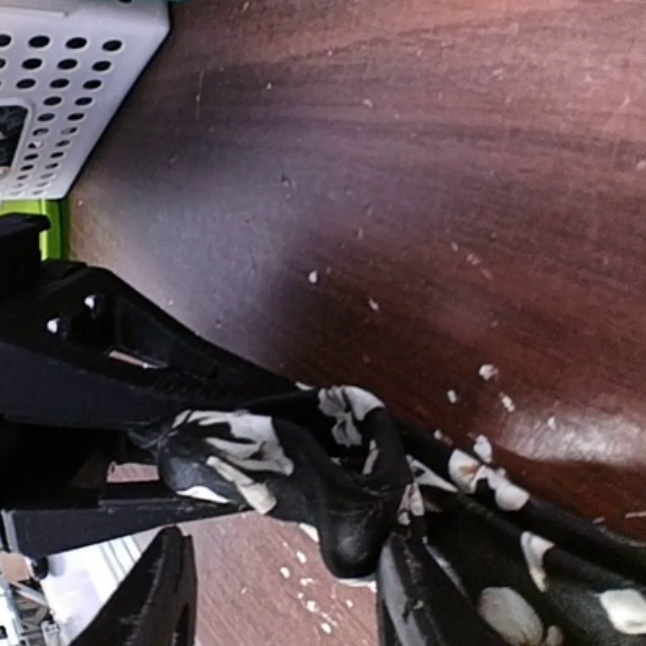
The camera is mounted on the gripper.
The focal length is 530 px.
<question>If the left and right halves of the photo were swapped, would the part of the white basket @ (63, 57) end up in the right half?
a: no b: yes</question>
<answer>b</answer>
<question>If every pixel's y were replaced by height minus y, which side would the white basket @ (63, 57) land on, left or right?
a: right b: left</question>
<answer>b</answer>
